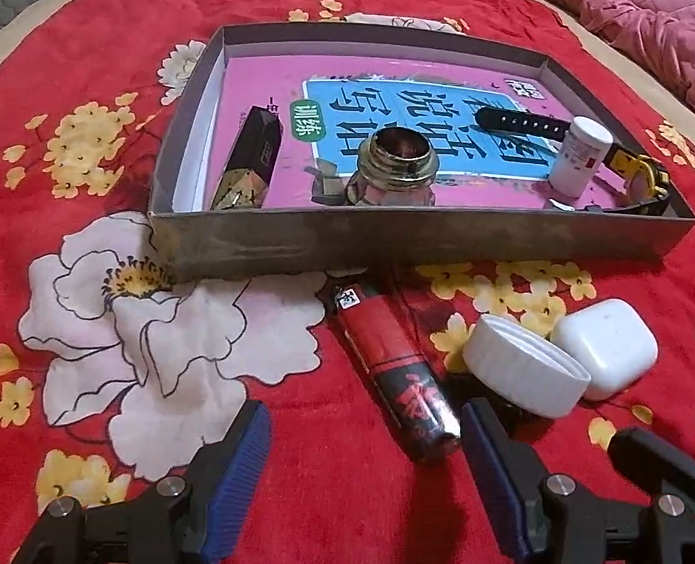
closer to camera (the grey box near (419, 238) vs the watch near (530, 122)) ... the grey box
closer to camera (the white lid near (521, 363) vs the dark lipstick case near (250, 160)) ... the white lid
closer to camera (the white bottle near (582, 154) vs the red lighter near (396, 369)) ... the red lighter
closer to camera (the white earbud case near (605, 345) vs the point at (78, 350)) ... the point at (78, 350)
